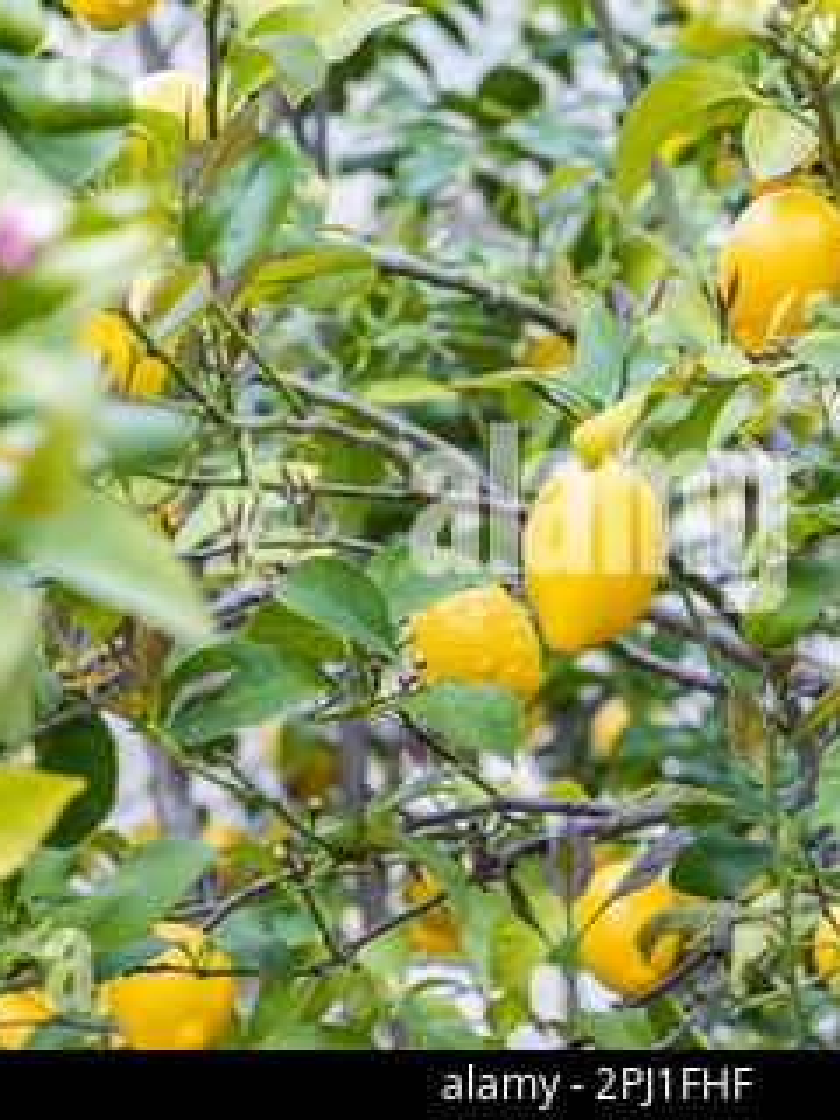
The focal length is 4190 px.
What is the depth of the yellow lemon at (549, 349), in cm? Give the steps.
Opposite edges: (518, 351), (573, 351)
True size ≈ 3.9 cm
Apparent size = 573 − 518 = 55 px
Depth = focal length × true size ÷ apparent size = 4190 × 3.9 ÷ 55 = 297.1 cm
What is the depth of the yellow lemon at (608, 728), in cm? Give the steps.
Opposite edges: (622, 697), (593, 754)
True size ≈ 5.4 cm
Apparent size = √((622 − 593)² + (754 − 697)²) = 64 px
Depth = focal length × true size ÷ apparent size = 4190 × 5.4 ÷ 64 = 353.5 cm
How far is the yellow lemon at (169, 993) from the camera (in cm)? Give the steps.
Opposite edges: (106, 986), (234, 986)
True size ≈ 6.7 cm
Apparent size = 234 − 106 = 128 px
Depth = focal length × true size ÷ apparent size = 4190 × 6.7 ÷ 128 = 219.3 cm
